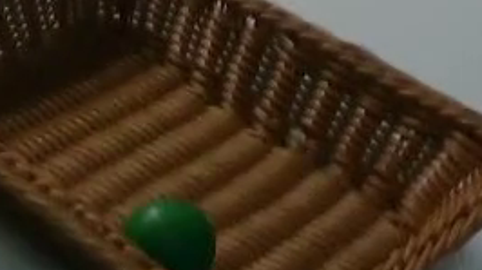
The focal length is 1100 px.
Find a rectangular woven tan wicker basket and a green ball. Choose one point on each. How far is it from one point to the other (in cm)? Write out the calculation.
Rectangular woven tan wicker basket: at (93, 77), depth ≈ 63.0 cm
Green ball: at (169, 229), depth ≈ 49.4 cm
Offset in the image plane ≈ 9.8 cm
Depth offset = 63.0 - 49.4 = 13.6 cm
Distance = √(offset in the image plane² + depth offset²) = √(9.8² + 13.6²) = 16.8 cm
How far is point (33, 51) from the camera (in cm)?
62.7
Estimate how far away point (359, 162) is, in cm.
57.0
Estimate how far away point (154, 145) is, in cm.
59.2
